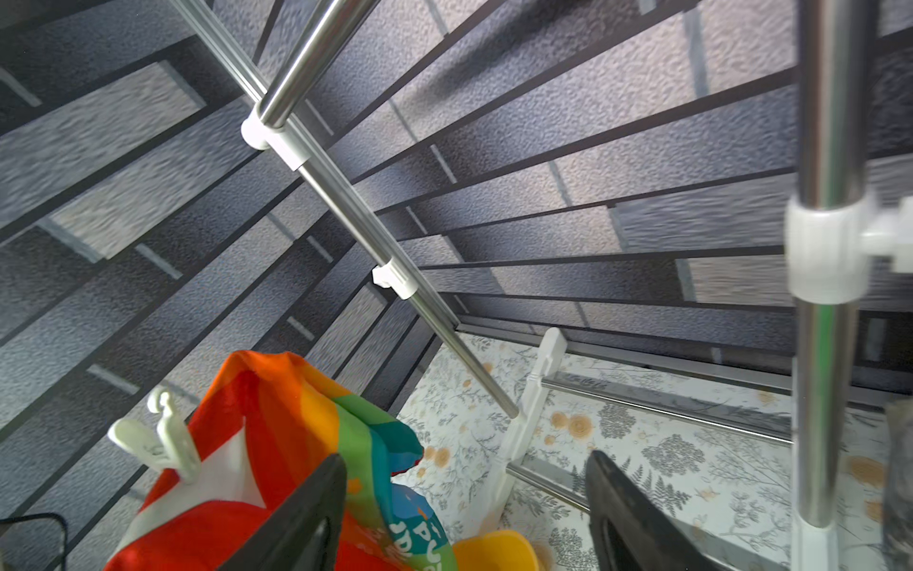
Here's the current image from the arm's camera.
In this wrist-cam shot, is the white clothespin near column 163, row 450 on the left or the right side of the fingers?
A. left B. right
A
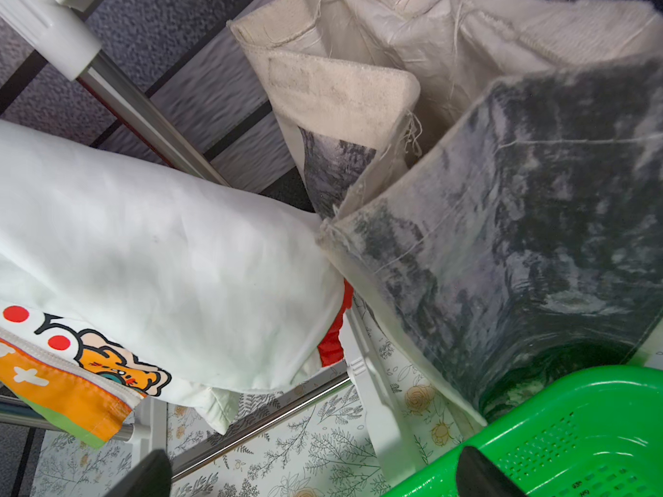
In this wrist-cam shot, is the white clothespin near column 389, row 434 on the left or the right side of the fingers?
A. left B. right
B
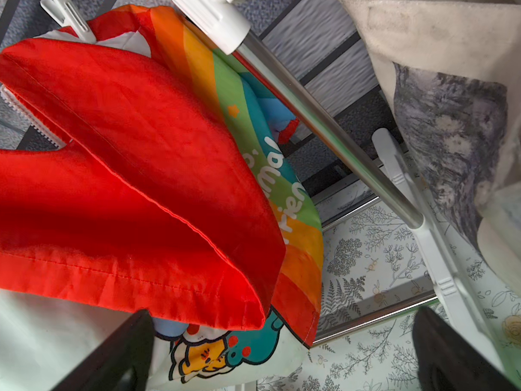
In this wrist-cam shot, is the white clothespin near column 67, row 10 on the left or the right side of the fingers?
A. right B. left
B
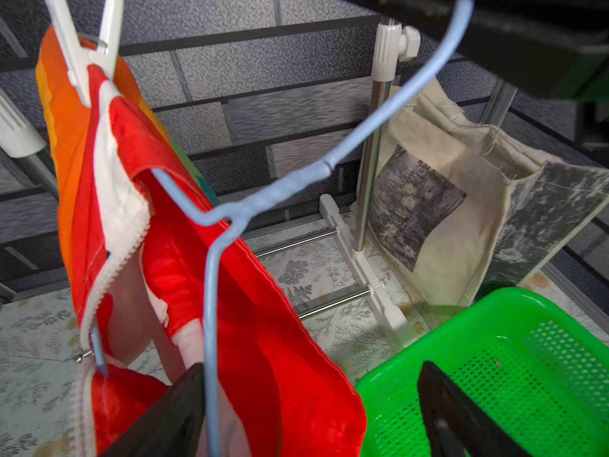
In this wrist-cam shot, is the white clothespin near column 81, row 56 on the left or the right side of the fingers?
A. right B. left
B
